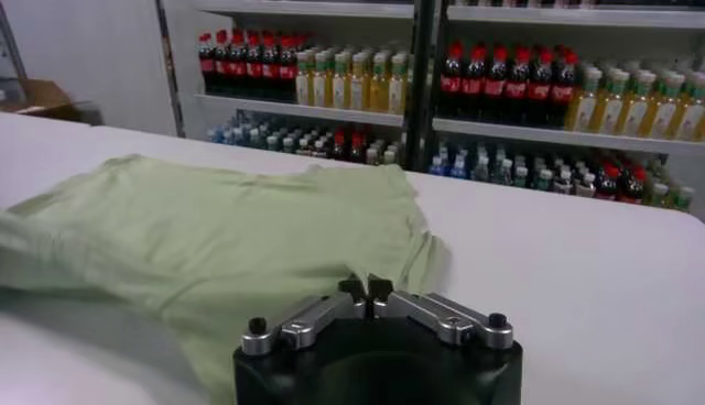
what depth is the spot at (325, 56) at
Tell me briefly. -> It's about 1361 millimeters away.
The spot at (323, 120) is how far from the camera? Tell me briefly. -> 1675 millimeters or so.
How far off is the spot at (117, 233) from whoever took this picture? Tell me briefly. -> Looks like 444 millimeters.
Is the spot at (532, 287) farther from the camera than the spot at (383, 153)? Reply YES or NO. -> NO
I'm wondering how far the fabric at (197, 238) is from the spot at (117, 233). Tell me briefly. -> Just about 98 millimeters.
Is the fabric at (197, 238) nearer than 900 millimeters to the camera or not? Reply YES or NO. -> YES
